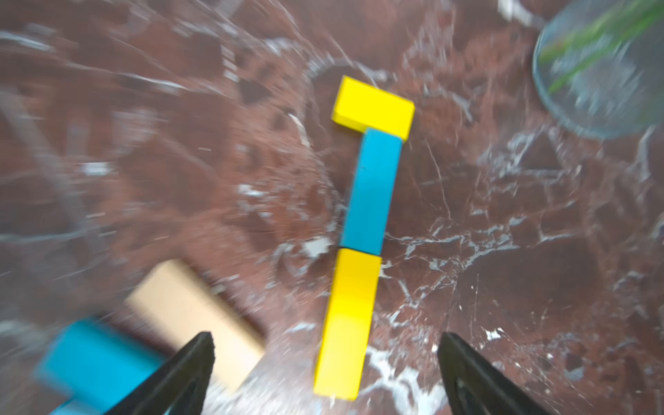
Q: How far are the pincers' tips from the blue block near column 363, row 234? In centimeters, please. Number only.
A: 8.9
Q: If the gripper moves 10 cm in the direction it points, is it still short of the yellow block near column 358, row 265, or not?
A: No
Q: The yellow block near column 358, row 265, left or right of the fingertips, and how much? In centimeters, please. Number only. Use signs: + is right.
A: +2.3
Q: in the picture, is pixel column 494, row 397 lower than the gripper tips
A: Yes
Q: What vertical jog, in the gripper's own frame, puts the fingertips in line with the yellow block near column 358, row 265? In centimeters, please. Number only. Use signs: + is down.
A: +2.3
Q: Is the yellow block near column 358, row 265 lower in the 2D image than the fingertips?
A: No
